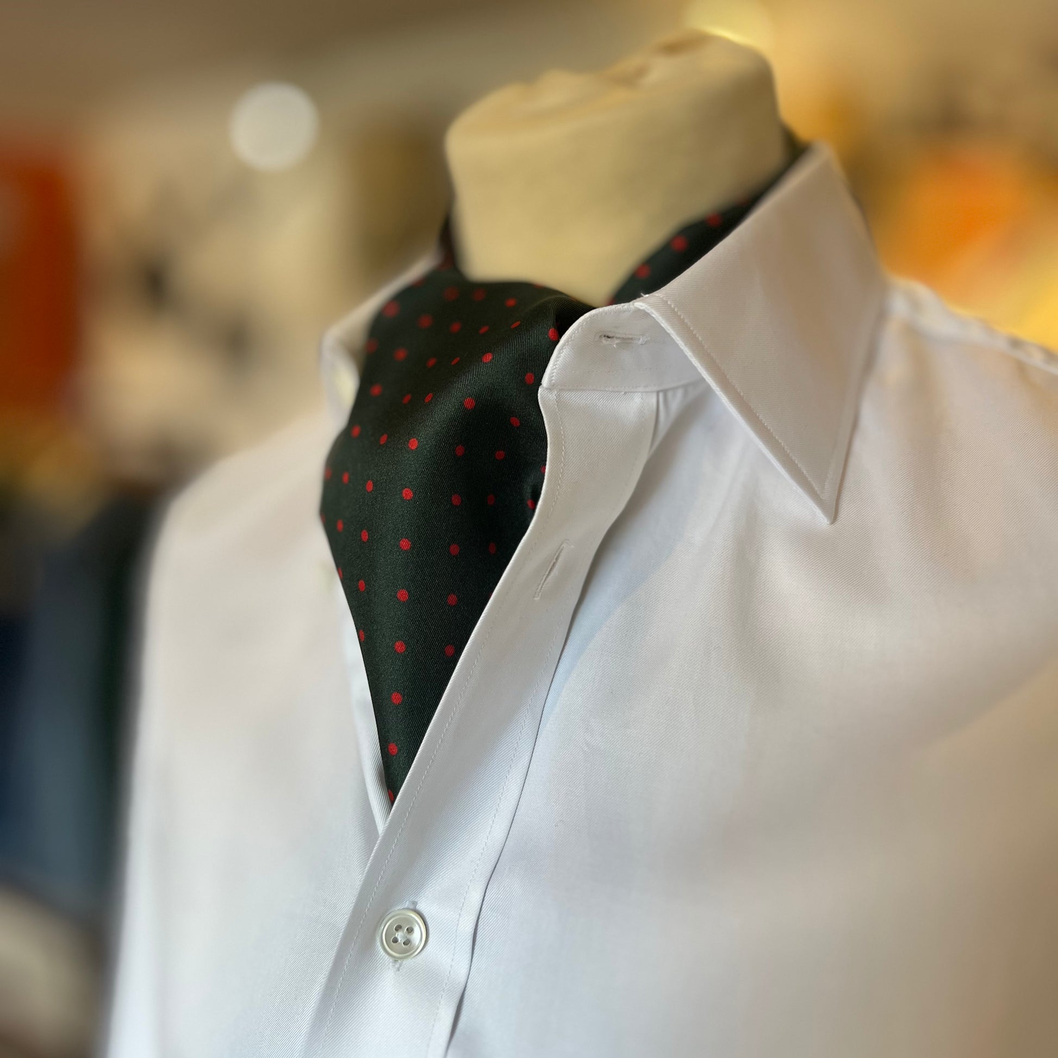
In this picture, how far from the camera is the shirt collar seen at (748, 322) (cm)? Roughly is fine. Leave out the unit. 33
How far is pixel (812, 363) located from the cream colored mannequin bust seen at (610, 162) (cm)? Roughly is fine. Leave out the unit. 8
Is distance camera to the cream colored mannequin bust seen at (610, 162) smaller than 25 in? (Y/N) Y
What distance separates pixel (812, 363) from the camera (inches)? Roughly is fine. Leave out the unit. 13
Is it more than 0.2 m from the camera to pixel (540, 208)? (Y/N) Y
